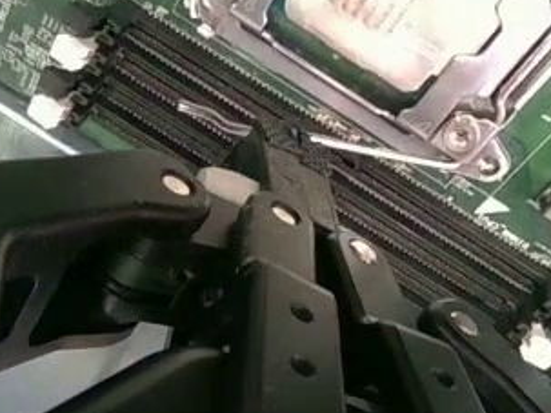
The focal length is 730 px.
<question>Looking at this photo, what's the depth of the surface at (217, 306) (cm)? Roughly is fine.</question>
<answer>~10cm</answer>
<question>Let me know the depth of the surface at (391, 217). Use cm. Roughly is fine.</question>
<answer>~20cm</answer>
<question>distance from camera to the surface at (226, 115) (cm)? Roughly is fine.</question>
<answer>~20cm</answer>
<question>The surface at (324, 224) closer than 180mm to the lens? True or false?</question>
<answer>True</answer>
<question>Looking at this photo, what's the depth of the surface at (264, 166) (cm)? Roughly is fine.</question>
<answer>~14cm</answer>
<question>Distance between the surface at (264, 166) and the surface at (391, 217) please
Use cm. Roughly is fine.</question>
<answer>~7cm</answer>
